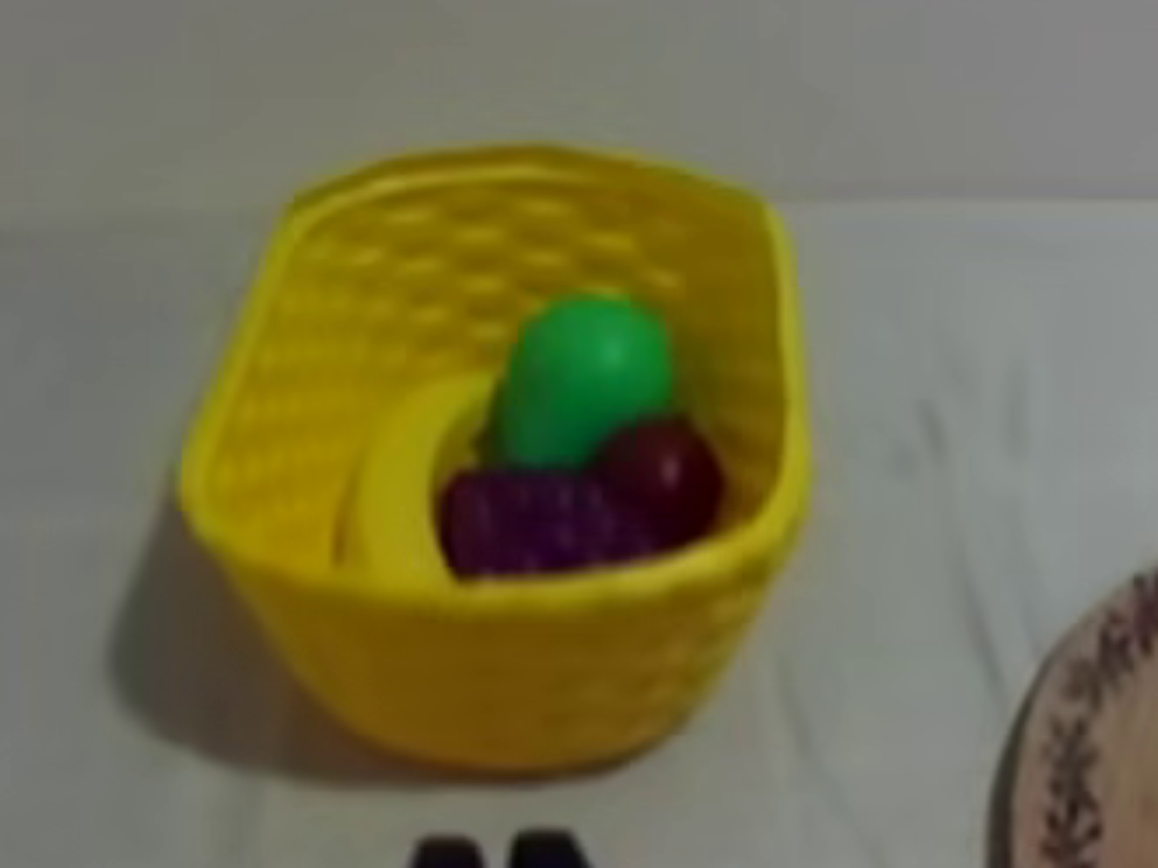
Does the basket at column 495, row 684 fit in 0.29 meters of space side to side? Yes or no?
yes

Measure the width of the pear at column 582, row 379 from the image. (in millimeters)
64 millimeters

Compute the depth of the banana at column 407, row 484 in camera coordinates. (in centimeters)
51.0 centimeters

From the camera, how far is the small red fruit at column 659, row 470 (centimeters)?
47.2 centimeters

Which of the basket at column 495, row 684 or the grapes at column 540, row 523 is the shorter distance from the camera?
the basket

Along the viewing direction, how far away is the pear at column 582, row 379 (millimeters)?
493 millimeters

